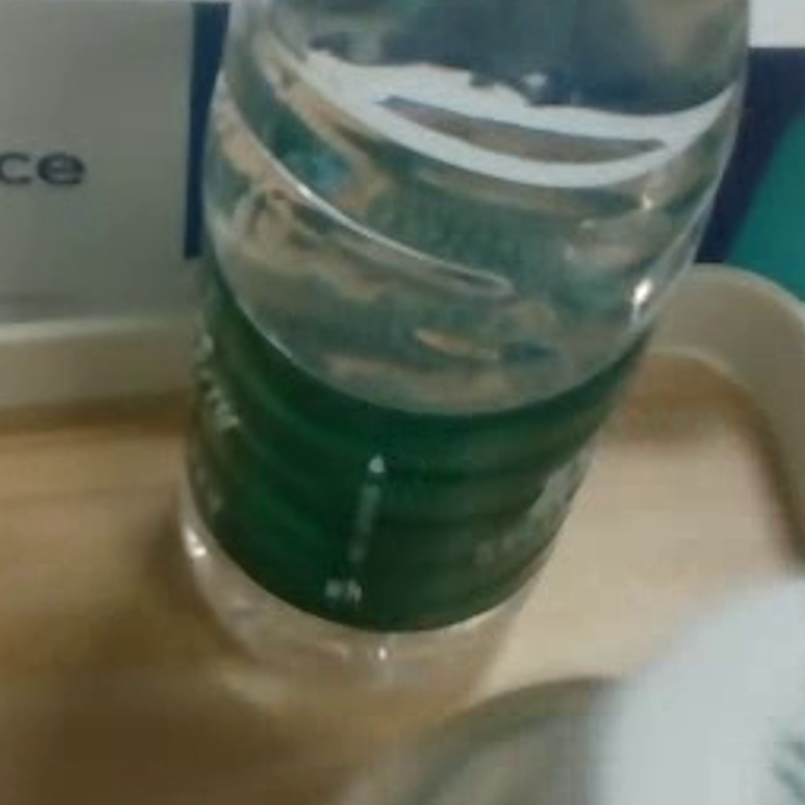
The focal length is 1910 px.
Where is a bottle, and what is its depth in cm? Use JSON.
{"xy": [476, 103], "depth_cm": 19.8}
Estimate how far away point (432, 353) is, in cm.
22.5
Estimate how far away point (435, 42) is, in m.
0.195
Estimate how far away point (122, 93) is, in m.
0.299
